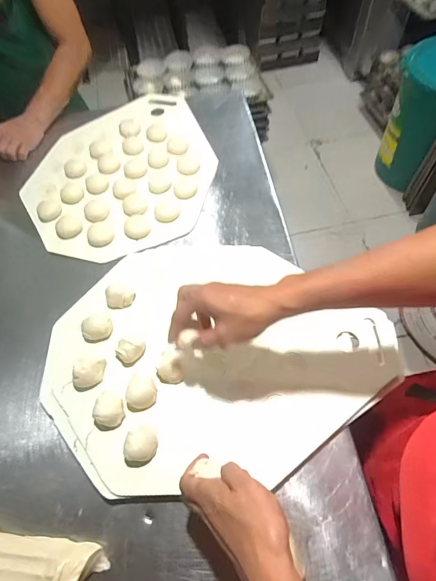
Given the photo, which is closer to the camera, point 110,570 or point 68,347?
point 110,570

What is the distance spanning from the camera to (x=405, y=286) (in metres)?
0.355

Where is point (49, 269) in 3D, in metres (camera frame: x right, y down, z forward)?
(-0.329, -0.041, 0.683)

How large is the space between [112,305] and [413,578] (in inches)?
20.19

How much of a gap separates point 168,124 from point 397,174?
1.376 metres

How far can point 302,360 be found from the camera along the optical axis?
527 millimetres

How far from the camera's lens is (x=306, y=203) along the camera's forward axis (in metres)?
1.872

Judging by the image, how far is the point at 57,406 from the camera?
52.8 centimetres

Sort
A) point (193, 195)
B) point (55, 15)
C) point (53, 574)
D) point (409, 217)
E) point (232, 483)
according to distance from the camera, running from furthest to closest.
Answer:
point (409, 217)
point (55, 15)
point (193, 195)
point (53, 574)
point (232, 483)

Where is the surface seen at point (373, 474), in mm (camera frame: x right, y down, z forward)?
(255, 302, 574)

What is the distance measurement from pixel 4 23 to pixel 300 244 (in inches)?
51.23

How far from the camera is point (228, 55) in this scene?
48.12 inches

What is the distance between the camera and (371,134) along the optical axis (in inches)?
74.90

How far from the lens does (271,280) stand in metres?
0.641

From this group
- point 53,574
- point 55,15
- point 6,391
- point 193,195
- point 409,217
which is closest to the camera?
point 53,574

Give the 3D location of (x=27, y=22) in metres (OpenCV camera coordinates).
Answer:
(-0.448, -0.633, 0.826)

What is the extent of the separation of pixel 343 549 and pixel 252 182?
0.648 meters

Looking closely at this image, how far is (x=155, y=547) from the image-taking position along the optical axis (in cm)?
45.2

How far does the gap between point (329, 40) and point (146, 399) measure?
253.3 cm

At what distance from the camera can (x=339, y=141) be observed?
190.4 centimetres

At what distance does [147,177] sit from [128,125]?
180 mm

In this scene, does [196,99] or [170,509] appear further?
[196,99]

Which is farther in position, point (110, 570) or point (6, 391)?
point (6, 391)
